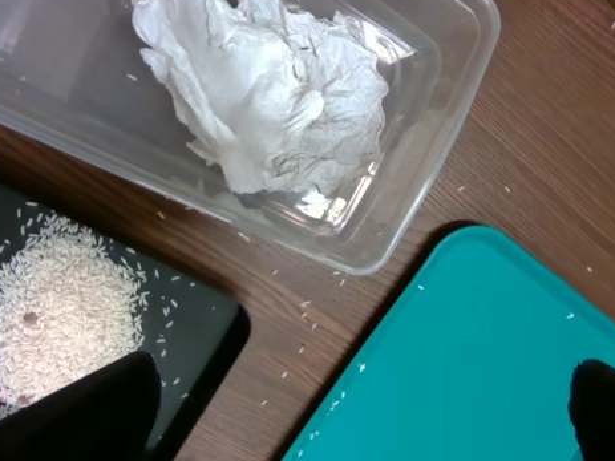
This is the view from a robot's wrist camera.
> In this picture, the black tray at column 207, row 334 is left of the gripper or right? Answer in a sentence.
Relative to my fingers, the black tray at column 207, row 334 is on my left.
> How far forward must the end effector still travel before its fingertips come level with the black tray at column 207, row 334 in inches? Answer in a sentence.
The gripper's remaining advance to be level with the black tray at column 207, row 334 is 7.8 inches.
